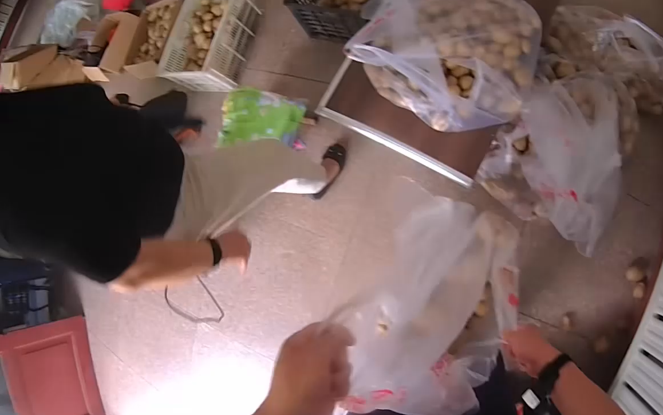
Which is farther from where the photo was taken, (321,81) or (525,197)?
(321,81)

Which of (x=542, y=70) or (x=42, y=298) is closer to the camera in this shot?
(x=542, y=70)

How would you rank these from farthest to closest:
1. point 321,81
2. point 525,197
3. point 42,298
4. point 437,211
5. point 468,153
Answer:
point 42,298
point 321,81
point 525,197
point 468,153
point 437,211

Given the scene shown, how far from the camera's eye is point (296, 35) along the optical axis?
1.556 metres

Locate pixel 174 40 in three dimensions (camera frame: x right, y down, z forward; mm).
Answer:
(-787, -839, 1488)

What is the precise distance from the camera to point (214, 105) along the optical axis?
59.00 inches

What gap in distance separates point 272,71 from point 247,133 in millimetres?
486

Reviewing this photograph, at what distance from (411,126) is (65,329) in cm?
270.7

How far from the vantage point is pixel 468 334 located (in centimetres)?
76.6

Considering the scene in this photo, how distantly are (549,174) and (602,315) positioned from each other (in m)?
0.765

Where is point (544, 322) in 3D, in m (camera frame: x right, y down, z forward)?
(0.854, 0.449, 1.173)

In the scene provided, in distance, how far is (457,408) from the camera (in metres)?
0.489

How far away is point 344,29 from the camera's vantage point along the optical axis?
1319mm

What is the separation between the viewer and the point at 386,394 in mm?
359

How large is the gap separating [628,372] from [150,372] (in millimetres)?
2412

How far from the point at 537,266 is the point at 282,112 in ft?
3.715

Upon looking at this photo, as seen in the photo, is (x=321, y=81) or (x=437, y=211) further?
(x=321, y=81)

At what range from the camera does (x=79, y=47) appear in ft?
5.873

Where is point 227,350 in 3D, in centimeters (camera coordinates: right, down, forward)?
(-53.8, 69.6, 160.6)

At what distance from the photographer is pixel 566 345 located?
112.8 cm

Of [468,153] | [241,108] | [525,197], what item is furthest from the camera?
[241,108]

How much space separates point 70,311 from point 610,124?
10.861ft

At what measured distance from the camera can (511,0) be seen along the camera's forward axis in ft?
3.094
